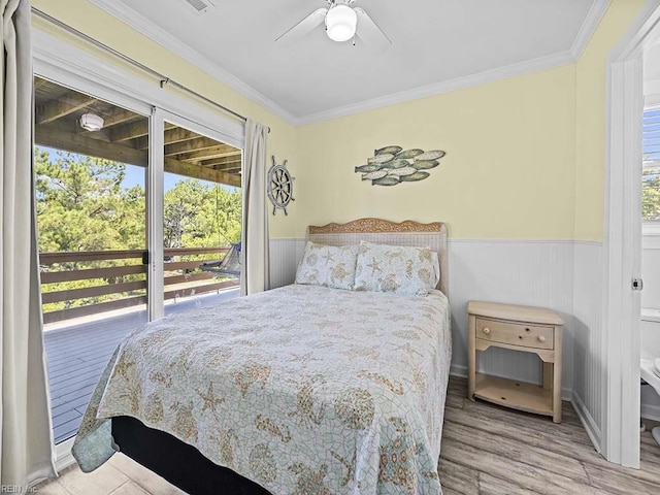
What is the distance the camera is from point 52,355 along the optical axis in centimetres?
169

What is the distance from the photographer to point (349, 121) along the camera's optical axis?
10.7 feet

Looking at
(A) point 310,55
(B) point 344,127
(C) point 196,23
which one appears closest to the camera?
(C) point 196,23

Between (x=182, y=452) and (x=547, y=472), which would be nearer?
(x=182, y=452)

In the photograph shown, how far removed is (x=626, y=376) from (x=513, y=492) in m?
0.87

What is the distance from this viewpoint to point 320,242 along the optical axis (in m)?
3.37

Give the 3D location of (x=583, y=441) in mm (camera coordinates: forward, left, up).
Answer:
(1784, -1506, -1156)

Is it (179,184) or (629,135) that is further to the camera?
(179,184)

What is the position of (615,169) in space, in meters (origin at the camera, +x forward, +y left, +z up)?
(1.63, -1.55, 0.42)

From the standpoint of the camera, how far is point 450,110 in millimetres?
2738

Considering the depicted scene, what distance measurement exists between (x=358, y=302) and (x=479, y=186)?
4.99ft

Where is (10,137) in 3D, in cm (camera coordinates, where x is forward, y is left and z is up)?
(135, 144, 50)

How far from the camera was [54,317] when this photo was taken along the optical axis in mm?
1677

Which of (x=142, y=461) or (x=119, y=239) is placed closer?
(x=142, y=461)

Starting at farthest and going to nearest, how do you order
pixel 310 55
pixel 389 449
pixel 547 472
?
pixel 310 55
pixel 547 472
pixel 389 449

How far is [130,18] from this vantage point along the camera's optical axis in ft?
6.12

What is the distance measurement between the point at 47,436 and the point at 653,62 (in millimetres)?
4260

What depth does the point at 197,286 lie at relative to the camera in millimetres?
2492

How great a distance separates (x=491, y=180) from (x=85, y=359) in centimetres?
326

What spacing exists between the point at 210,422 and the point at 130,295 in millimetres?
1341

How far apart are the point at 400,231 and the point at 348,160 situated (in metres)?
0.99

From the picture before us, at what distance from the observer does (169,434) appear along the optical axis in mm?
1264

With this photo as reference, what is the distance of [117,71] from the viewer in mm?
1854
